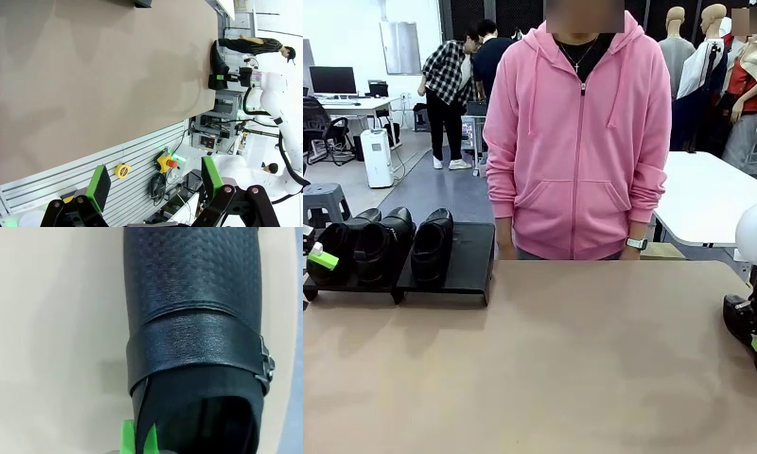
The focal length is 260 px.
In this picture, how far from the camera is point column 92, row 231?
Approximately 16.5 centimeters.
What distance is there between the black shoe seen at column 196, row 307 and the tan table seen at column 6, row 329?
Approximately 15.0 centimeters.
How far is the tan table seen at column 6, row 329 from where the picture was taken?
Approximately 18.2 centimeters.
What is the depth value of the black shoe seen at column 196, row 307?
Approximately 11.0 centimeters.
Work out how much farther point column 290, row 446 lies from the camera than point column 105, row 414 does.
Approximately 120.8 centimeters.
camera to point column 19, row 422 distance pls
Approximately 20.9 centimeters.
